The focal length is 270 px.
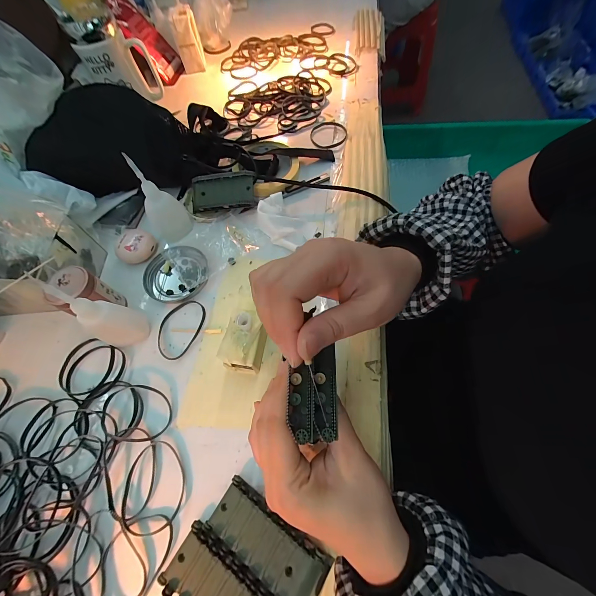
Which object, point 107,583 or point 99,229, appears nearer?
point 107,583

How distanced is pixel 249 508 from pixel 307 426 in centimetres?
10.9

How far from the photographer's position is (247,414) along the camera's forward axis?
0.26 m

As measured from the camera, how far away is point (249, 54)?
0.58m

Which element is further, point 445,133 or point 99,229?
point 445,133

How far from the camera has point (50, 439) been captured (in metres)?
0.27

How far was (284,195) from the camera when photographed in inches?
15.27

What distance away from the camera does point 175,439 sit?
0.844ft

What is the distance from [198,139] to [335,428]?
39.9 cm

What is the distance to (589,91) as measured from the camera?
60.51 inches

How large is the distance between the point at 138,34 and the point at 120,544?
2.627 feet

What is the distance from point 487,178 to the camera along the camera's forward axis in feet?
1.00

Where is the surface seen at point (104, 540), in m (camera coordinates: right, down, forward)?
(-0.162, 0.203, 0.224)

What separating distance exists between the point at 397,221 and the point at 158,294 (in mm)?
281

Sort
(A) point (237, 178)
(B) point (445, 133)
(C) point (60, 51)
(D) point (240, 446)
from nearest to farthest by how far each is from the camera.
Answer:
(D) point (240, 446)
(A) point (237, 178)
(C) point (60, 51)
(B) point (445, 133)

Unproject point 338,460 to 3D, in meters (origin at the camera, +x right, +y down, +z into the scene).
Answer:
(0.026, 0.106, 0.174)

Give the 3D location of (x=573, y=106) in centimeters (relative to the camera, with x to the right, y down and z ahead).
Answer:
(158.5, -110.3, 154.5)

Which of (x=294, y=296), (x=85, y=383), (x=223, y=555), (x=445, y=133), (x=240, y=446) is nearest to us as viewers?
(x=294, y=296)

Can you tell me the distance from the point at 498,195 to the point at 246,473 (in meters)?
0.37

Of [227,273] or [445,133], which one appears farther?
[445,133]

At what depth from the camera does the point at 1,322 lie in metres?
0.32

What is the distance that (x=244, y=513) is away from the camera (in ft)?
0.71

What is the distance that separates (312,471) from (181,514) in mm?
144
